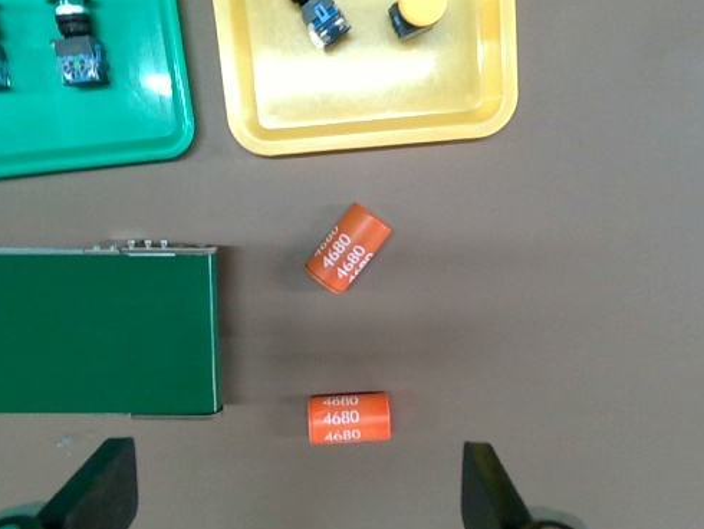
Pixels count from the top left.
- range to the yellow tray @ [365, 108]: 52.4cm
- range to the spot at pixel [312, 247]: 55.0cm
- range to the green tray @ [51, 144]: 52.3cm
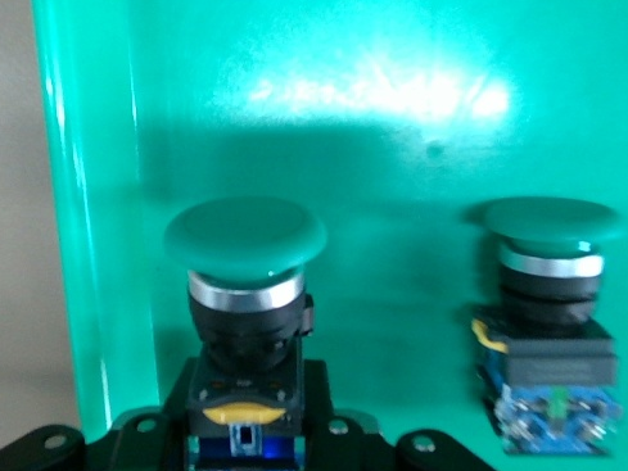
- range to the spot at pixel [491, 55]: 16.8cm
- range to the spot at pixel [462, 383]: 19.3cm
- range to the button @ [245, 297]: 11.6cm
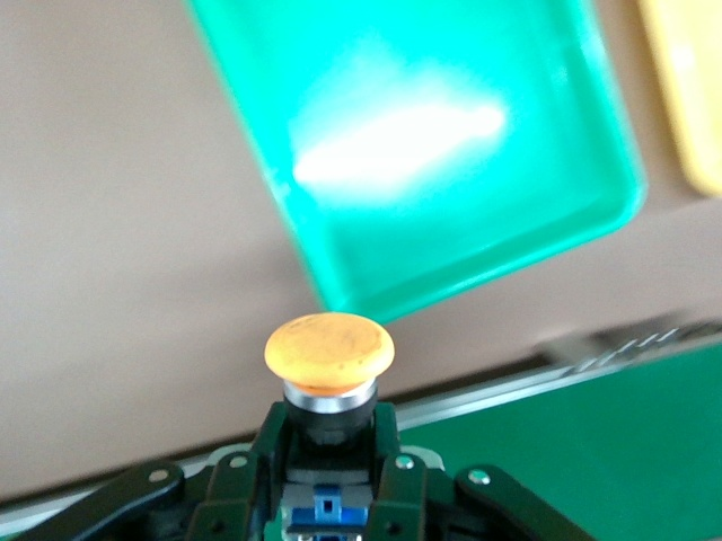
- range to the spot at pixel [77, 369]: 37.1cm
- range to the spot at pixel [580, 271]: 35.1cm
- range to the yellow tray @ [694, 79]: 32.3cm
